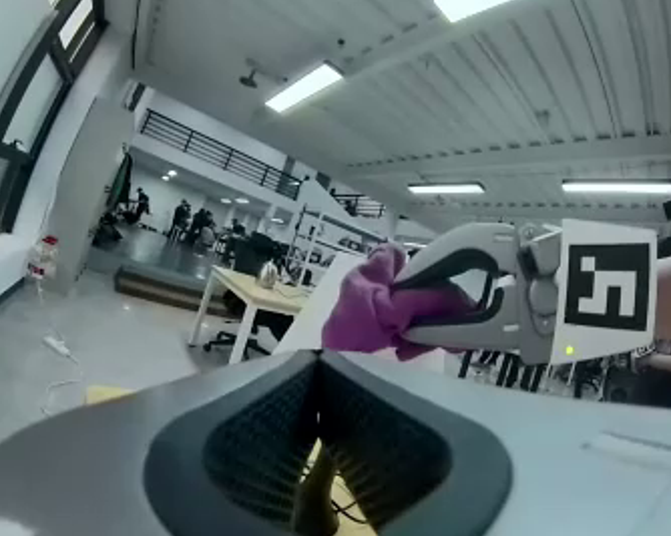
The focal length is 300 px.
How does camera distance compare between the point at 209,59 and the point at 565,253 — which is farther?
the point at 209,59

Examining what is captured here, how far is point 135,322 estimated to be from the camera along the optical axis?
99.16 inches

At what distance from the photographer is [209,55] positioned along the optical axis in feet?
8.76

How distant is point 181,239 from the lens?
4.67 meters

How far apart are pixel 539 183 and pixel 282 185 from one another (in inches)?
153.07

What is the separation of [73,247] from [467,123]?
159.91 inches

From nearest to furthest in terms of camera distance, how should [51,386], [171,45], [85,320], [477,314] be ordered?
[477,314], [51,386], [85,320], [171,45]

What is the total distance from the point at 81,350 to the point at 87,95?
221.3 centimetres

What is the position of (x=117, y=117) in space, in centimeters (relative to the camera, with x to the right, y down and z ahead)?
(-202.6, -131.9, 216.0)

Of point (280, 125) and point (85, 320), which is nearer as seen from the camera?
point (85, 320)

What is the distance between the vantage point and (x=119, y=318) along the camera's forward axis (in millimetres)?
2420

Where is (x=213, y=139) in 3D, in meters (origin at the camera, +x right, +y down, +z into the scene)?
(-1.988, -2.053, 4.385)

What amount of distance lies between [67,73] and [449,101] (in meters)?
3.50

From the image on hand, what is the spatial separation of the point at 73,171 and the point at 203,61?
1.98 meters

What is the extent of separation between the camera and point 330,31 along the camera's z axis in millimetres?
1999

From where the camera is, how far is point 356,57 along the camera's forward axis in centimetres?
224.4

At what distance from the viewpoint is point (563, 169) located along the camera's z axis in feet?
9.95

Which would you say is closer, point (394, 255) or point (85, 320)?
point (394, 255)

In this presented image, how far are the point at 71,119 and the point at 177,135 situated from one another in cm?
247.0

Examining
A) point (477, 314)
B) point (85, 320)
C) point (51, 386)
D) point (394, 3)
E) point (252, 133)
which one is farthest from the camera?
point (252, 133)

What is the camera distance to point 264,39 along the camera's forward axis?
2.26 m

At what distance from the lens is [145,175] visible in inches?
174.76

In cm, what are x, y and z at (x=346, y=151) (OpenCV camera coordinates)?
(19.3, -183.3, 454.7)
